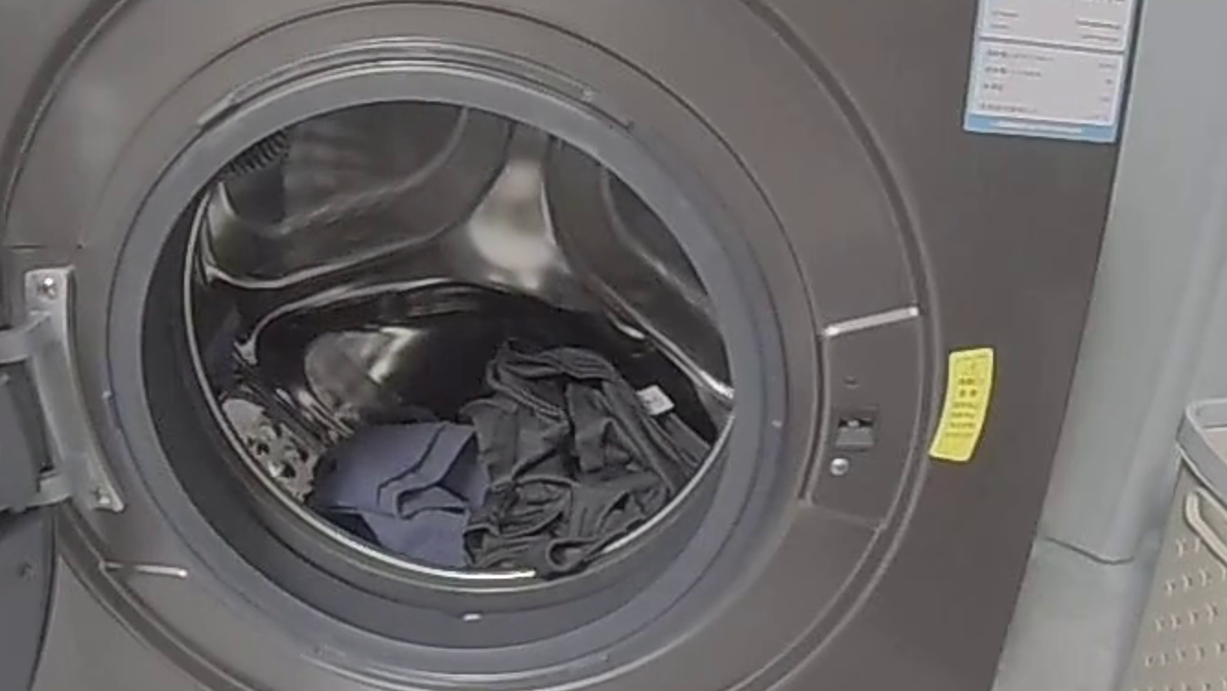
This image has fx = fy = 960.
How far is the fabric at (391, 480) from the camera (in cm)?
64.6
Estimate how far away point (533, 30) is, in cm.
36.2
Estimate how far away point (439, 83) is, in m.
0.362
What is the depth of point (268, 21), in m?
0.362
